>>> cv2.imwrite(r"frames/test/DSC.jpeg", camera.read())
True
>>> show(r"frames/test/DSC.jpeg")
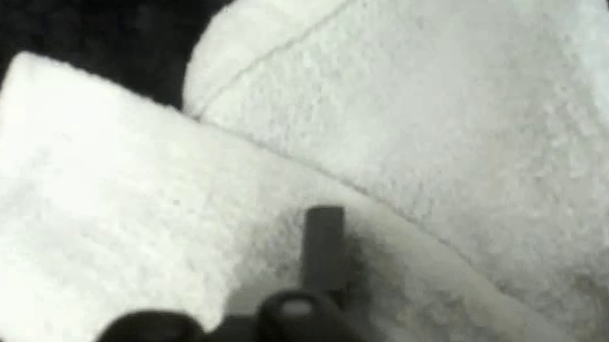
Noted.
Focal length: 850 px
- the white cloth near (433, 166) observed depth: 14.1 centimeters.
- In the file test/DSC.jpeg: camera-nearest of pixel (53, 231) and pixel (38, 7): Pixel (53, 231).
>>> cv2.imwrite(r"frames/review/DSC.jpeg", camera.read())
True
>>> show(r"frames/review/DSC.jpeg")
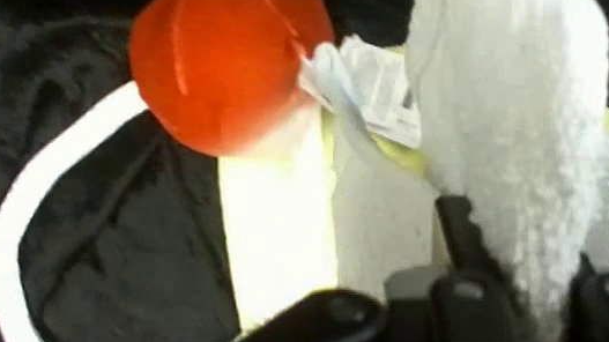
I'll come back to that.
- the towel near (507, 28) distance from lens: 15.3 centimeters.
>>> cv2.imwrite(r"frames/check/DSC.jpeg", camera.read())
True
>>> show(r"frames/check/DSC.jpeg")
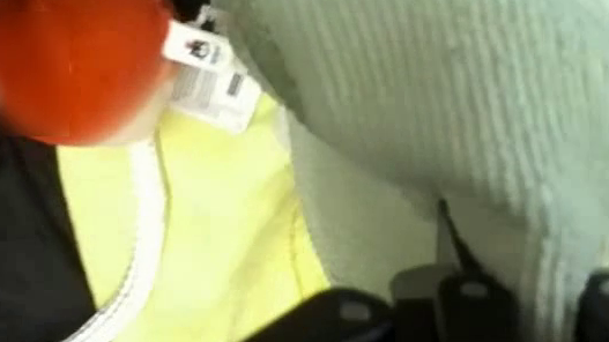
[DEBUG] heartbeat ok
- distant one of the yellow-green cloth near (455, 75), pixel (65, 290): Pixel (65, 290).
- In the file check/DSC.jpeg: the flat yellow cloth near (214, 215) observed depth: 39.9 centimeters.
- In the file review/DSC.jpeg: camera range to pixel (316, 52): 29.9 centimeters.
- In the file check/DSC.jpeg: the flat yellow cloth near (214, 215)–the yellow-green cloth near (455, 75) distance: 26.7 centimeters.
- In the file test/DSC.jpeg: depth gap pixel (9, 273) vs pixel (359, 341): 4.5 centimeters.
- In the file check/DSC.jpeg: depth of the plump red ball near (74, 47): 30.4 centimeters.
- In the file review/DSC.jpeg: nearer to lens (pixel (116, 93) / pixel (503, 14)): Pixel (503, 14).
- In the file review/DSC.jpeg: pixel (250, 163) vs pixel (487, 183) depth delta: 22.5 centimeters.
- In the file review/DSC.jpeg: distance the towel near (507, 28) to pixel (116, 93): 26.8 centimeters.
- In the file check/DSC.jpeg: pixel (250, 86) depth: 37.3 centimeters.
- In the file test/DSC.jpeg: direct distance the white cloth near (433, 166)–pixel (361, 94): 1.8 centimeters.
